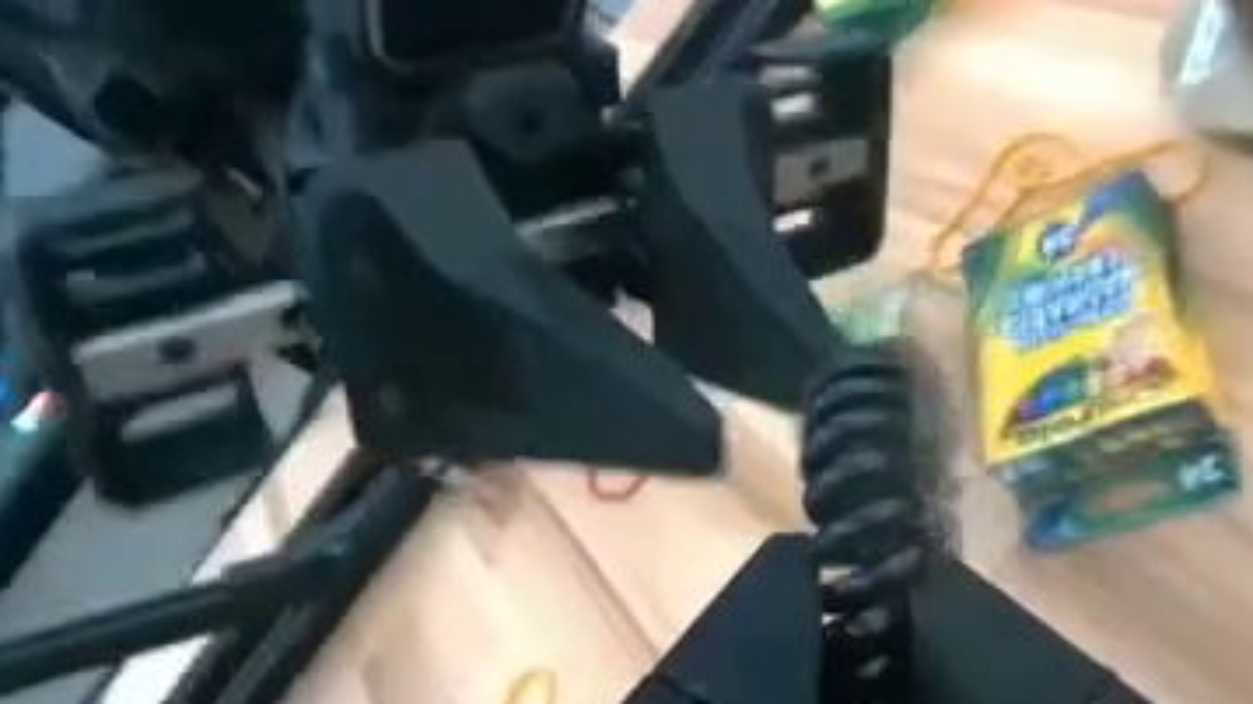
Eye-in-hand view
Turning the picture 90 degrees clockwise into portrait, which half would hold the yellow-and-green crayon box at column 1104, row 436, the top or bottom? Answer in JSON.
=> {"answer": "bottom"}
If the yellow-and-green crayon box at column 1104, row 436 is the target, which direction of camera turn would worsen the aim, left or right? Answer in JSON.
=> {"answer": "left"}
